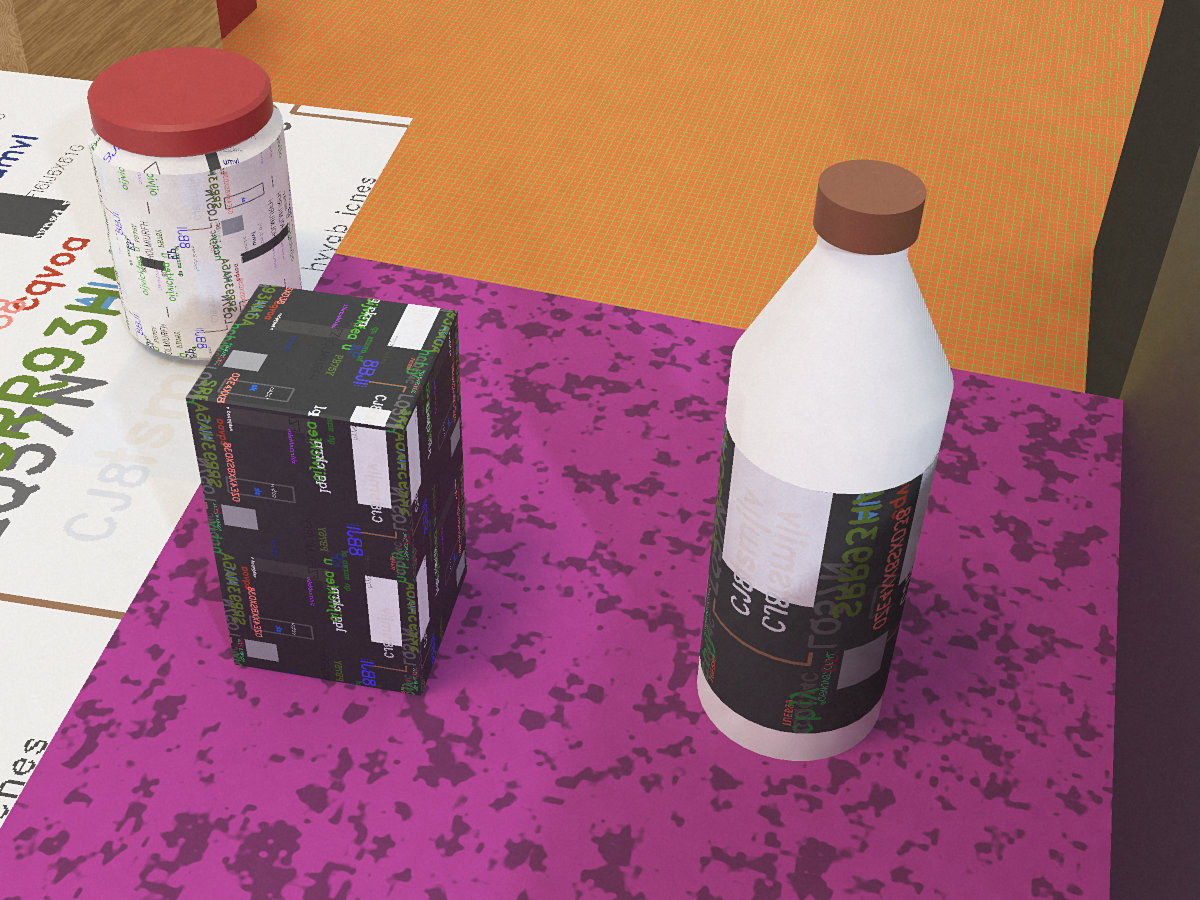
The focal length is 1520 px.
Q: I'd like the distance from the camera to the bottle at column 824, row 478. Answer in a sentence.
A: The bottle at column 824, row 478 has a depth from the camera of 45.0 cm.
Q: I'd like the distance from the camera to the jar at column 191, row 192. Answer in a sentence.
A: The jar at column 191, row 192 has a depth from the camera of 63.7 cm.
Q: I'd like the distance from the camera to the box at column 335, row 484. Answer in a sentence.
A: The box at column 335, row 484 has a depth from the camera of 49.0 cm.
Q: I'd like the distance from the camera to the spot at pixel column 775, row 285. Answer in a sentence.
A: The spot at pixel column 775, row 285 has a depth from the camera of 202.4 cm.
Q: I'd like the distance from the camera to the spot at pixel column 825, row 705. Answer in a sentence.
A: The spot at pixel column 825, row 705 has a depth from the camera of 51.5 cm.
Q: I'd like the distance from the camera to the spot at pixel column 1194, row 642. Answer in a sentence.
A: The spot at pixel column 1194, row 642 has a depth from the camera of 44.7 cm.
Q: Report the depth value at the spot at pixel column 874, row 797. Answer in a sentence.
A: The spot at pixel column 874, row 797 appears at a camera distance of 52.3 cm.
